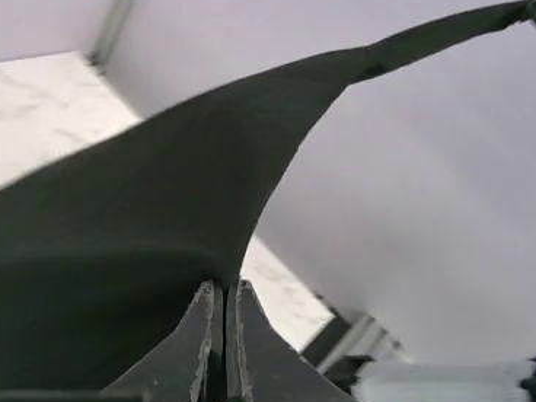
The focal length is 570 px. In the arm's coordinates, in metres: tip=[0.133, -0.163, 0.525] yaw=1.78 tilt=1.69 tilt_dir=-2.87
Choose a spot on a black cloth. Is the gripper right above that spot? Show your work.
Black cloth: at (53, 284)
Spot straight below the gripper: below the image
Error right in the image ≈ -0.038 m
Error up in the image ≈ 0.023 m
Image right, in the arm's axes = (cos(yaw), sin(yaw)) = (cos(1.78), sin(1.78)) = (-0.208, 0.978)
Image up, in the arm's axes = (-sin(yaw), cos(yaw)) = (-0.978, -0.208)
Move = error right · image right + error up · image up = -0.038 · (-0.208, 0.978) + 0.023 · (-0.978, -0.208) = (-0.015, -0.042) m
New position = tip + move = (0.133, -0.163) + (-0.015, -0.042) = (0.118, -0.205) m
Distance to move = √((-0.015)² + (-0.042)²) = 0.045 m
Lined up (within 0.02 m)? 0.045 ≥ 0.02, so no
